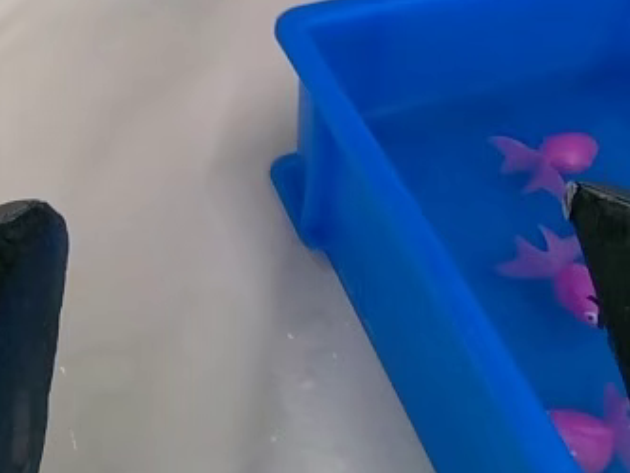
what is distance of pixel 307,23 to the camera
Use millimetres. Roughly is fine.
235 millimetres
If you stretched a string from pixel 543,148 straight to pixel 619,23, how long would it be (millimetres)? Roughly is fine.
62 millimetres
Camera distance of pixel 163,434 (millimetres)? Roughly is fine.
246 millimetres
